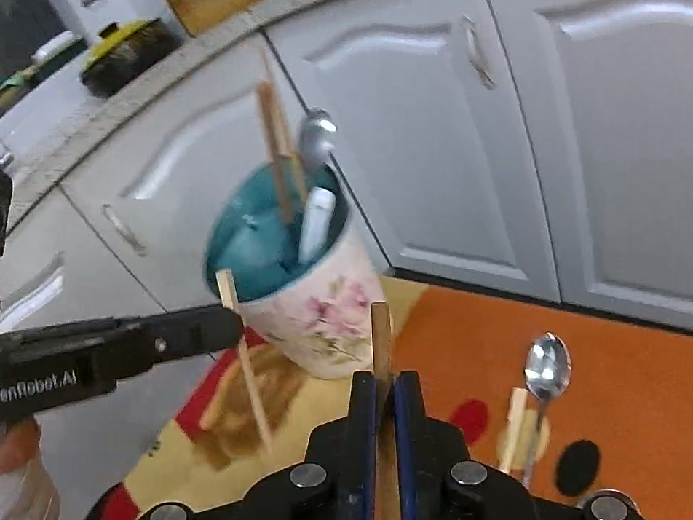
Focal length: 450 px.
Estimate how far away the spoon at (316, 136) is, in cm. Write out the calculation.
True span ~ 4.8 cm
Endpoints: (311, 172), (321, 109)
Span in the image = sqrt((321 - 311)**2 + (172 - 109)**2) = 64 px
Distance = focal length * true span / span in the image = 450 * 4.8 / 64 = 33.8 cm
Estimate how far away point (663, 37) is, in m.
0.38
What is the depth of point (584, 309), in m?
0.82
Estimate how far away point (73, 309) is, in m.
0.59
